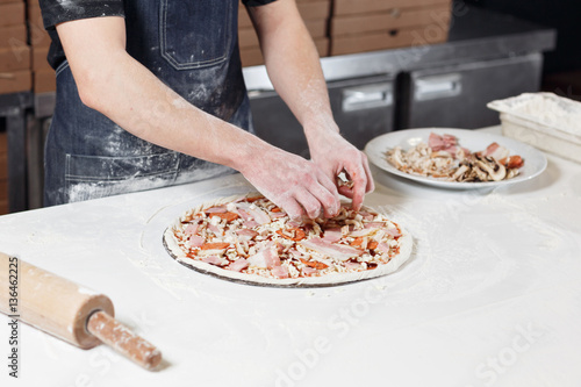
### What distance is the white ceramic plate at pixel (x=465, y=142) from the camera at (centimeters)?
185.3 cm.

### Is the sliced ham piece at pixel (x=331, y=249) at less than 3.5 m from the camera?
Yes.

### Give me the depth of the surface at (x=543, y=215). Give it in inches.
64.2 in.

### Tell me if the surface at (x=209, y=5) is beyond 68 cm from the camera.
Yes.

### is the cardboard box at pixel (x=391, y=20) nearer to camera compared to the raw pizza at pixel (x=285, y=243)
No.

